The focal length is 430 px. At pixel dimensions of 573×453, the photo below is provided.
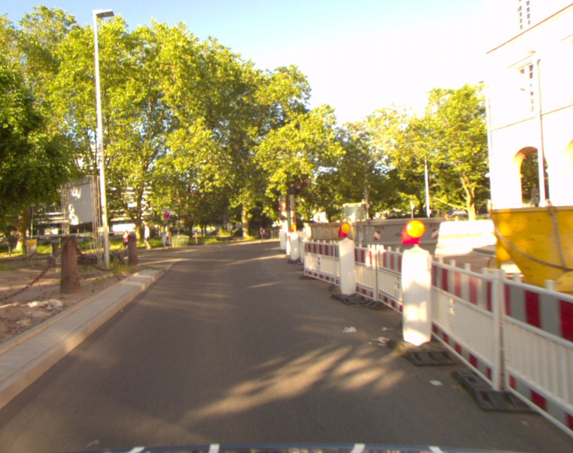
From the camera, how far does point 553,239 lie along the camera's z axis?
18.6ft

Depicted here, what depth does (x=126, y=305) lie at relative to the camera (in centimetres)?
856

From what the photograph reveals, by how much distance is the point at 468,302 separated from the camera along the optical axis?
14.4 feet

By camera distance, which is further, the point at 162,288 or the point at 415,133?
the point at 415,133

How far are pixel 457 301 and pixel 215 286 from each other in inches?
319

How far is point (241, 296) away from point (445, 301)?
19.5 feet

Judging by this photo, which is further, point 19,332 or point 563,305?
point 19,332

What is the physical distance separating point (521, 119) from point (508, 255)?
20.1 m

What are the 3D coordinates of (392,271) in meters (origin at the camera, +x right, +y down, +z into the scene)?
(1.59, 0.72, 7.17)

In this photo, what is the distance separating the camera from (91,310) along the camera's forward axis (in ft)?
25.6

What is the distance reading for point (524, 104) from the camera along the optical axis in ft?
77.6

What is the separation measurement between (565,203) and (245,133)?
2309 centimetres

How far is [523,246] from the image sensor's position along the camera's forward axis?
5.84 m

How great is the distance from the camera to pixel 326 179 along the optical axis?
41557 millimetres

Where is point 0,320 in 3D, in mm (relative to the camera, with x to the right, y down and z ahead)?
(-4609, 1513, 6161)

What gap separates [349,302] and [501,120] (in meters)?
19.7

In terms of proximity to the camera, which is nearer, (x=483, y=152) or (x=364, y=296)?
(x=364, y=296)

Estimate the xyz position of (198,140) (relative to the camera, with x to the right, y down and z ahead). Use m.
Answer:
(-6.64, -6.23, 30.42)

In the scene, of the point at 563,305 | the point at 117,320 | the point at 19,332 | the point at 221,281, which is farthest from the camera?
the point at 221,281

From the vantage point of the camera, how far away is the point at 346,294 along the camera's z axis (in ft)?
28.2

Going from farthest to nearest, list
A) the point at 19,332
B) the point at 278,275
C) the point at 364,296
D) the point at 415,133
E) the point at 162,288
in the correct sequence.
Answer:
the point at 415,133 > the point at 278,275 > the point at 162,288 > the point at 364,296 > the point at 19,332

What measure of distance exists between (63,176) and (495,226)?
52.6ft

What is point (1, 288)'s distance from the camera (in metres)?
11.0
